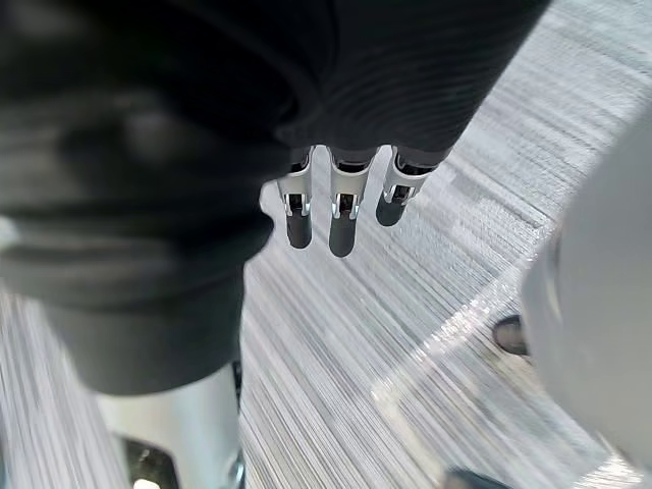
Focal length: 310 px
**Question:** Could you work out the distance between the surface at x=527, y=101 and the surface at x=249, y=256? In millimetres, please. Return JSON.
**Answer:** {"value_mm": 661}

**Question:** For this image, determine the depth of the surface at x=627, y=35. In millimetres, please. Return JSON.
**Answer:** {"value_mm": 484}

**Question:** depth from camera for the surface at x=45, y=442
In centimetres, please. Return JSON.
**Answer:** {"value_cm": 99.2}

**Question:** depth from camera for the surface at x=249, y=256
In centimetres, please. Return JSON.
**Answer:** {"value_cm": 6.4}

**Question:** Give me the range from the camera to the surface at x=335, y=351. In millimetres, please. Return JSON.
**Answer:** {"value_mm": 606}

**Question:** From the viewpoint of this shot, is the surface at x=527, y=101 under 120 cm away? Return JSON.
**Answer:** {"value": true}

